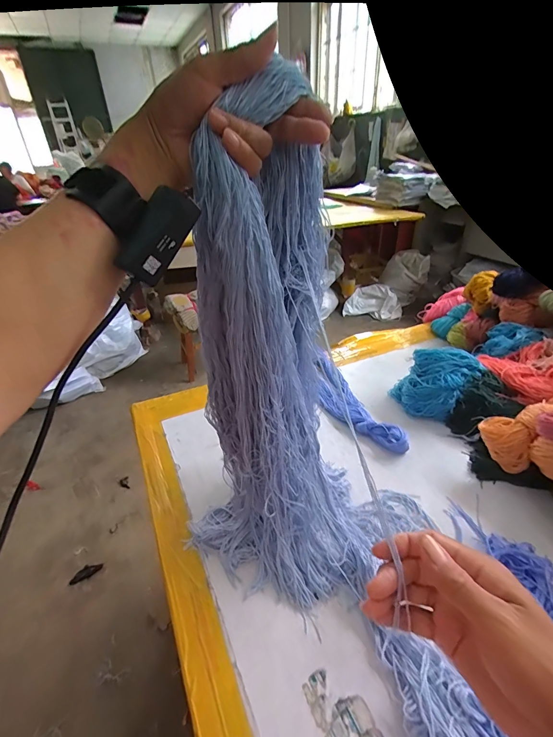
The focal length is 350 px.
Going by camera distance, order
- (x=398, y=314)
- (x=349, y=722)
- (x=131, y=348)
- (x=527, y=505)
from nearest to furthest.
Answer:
(x=349, y=722)
(x=527, y=505)
(x=131, y=348)
(x=398, y=314)

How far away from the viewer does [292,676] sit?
34.5cm

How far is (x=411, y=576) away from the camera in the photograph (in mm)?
270

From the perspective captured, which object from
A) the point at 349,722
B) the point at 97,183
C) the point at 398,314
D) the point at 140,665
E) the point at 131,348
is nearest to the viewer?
the point at 97,183

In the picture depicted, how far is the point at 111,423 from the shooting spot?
1.79 metres

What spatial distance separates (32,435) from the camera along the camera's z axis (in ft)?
5.21

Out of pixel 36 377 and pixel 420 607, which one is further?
pixel 420 607

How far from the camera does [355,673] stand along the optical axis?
34.3 cm

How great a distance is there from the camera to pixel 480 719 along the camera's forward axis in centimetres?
29.9

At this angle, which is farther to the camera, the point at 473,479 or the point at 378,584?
the point at 473,479

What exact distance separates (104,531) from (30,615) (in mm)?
274

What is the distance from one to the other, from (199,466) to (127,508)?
0.86m

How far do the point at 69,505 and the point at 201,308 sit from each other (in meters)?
1.34

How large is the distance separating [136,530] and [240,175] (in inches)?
48.54

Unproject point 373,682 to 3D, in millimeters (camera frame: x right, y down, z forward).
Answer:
(93, 302, 337)

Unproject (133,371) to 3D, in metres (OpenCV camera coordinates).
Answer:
(-0.860, 0.016, 2.108)

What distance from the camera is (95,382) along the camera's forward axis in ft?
6.21

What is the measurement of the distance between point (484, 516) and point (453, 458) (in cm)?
10.8

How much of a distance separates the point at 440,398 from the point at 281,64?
54.4 cm

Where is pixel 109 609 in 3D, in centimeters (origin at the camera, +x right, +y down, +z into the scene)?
(-47.9, 69.2, 100.5)

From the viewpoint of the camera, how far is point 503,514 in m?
0.48

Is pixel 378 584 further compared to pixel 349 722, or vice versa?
pixel 349 722

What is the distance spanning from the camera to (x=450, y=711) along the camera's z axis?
303 mm
